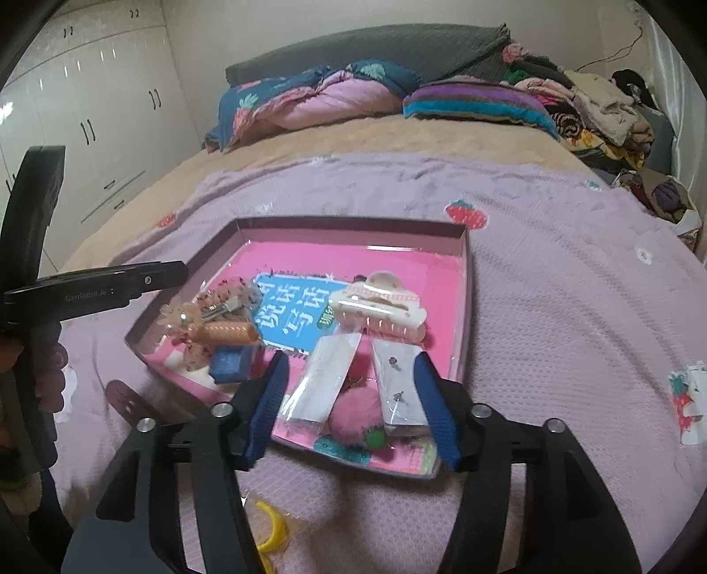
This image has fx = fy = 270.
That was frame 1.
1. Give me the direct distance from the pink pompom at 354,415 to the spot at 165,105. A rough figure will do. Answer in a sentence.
Between the pink pompom at 354,415 and the spot at 165,105, the distance is 303 centimetres.
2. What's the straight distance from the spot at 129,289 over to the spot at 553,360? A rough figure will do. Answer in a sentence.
The vector from the spot at 129,289 to the spot at 553,360 has a length of 29 centimetres.
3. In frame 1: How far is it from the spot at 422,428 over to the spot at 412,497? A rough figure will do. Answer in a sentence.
distance from the spot at 422,428 to the spot at 412,497 is roughly 5 centimetres
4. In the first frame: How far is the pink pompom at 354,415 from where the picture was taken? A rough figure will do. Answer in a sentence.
The pink pompom at 354,415 lies at roughly 14 centimetres from the camera.
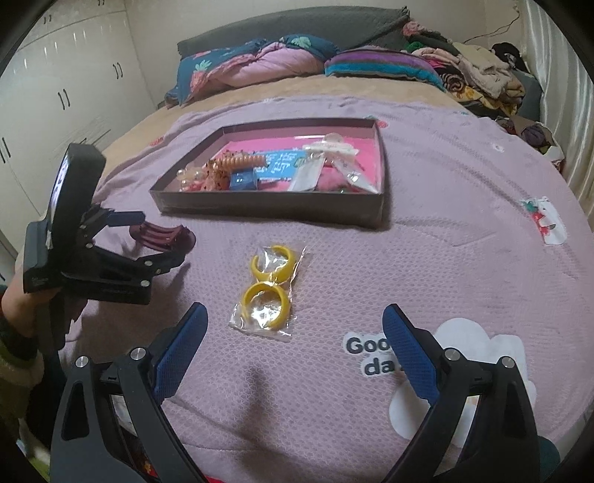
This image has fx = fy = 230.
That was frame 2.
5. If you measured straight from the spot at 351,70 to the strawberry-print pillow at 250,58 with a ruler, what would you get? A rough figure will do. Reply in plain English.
Straight-line distance, the spot at 351,70 to the strawberry-print pillow at 250,58: 58 centimetres.
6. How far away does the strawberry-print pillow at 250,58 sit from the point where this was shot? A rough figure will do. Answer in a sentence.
The strawberry-print pillow at 250,58 has a depth from the camera of 97 centimetres.
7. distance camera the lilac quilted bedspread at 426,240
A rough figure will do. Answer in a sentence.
The scene depth at the lilac quilted bedspread at 426,240 is 19 centimetres.
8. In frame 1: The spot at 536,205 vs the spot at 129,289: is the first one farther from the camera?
Yes
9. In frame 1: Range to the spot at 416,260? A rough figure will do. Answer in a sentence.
The scene depth at the spot at 416,260 is 27 centimetres.
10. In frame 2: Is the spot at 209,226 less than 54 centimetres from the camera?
Yes
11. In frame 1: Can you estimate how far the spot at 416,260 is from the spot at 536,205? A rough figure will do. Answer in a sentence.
A straight line from the spot at 536,205 to the spot at 416,260 would be 22 centimetres long.
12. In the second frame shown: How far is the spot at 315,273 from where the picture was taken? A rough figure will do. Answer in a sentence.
The scene depth at the spot at 315,273 is 19 centimetres.
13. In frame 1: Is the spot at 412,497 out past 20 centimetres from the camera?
No
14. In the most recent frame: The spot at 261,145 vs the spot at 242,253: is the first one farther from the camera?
Yes
